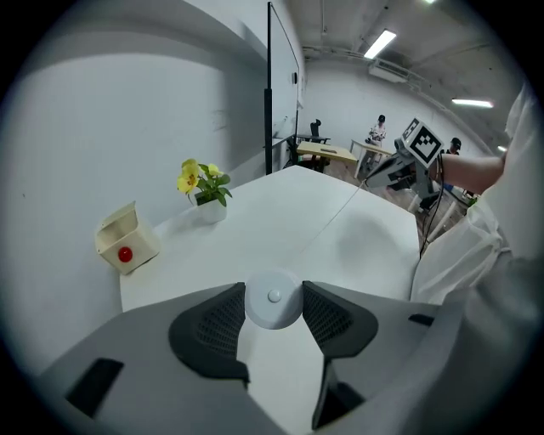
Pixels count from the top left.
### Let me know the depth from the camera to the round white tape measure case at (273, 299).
I'd say 3.4 in.

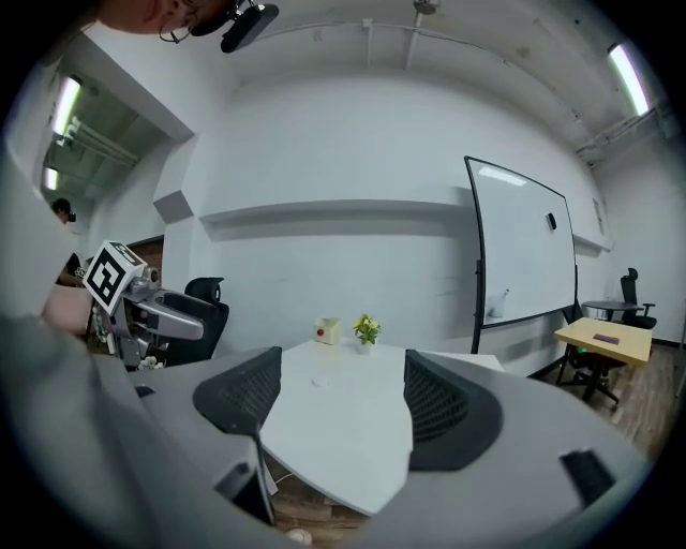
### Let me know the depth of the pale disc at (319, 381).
I'd say 16.9 in.

